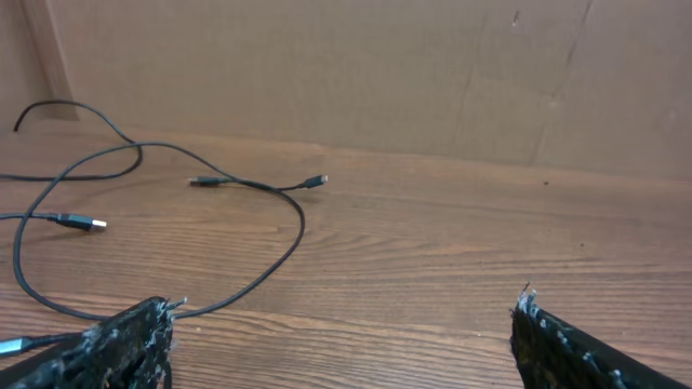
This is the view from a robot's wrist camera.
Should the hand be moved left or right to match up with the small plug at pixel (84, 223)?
left
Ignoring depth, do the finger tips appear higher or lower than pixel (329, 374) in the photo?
higher
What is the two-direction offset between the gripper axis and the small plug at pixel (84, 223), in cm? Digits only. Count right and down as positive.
[-26.8, 10.9]
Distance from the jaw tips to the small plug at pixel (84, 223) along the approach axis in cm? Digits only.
23.5
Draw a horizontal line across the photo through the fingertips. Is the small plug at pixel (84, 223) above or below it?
above
